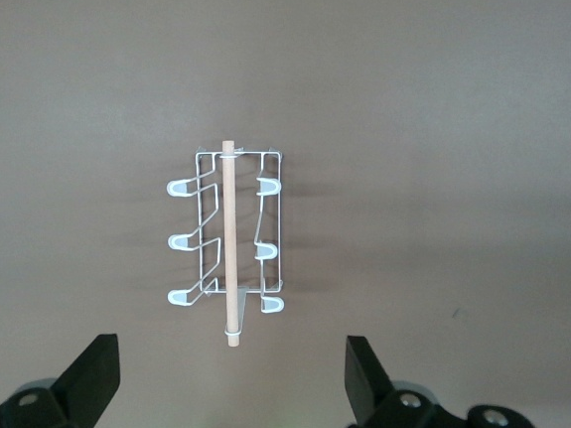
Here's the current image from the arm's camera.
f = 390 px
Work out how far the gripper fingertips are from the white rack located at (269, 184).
That's about 12.2 inches.
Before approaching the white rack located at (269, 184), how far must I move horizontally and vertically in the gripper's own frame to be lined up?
Move the gripper 1.0 inches right and 2.8 inches up.
